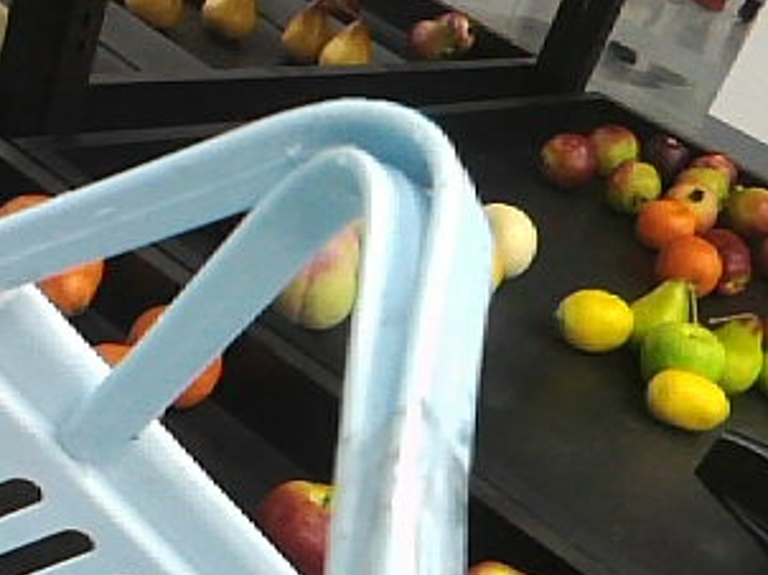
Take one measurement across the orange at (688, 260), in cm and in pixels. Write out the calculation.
Real span ~ 7.7 cm
Edges: (659, 249), (720, 273)
Span in the image = sqrt((720 - 659)**2 + (273 - 249)**2) = 66 px
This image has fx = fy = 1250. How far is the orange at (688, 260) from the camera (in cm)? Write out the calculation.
Depth = focal length * real span / span in the image = 1250 * 7.7 / 66 = 145.8 cm
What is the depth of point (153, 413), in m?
0.24
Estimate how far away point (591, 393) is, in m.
1.21
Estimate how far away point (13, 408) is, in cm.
24.5
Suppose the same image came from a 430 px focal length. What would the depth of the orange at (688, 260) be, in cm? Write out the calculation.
Depth = focal length * real span / span in the image = 430 * 7.7 / 66 = 50.2 cm
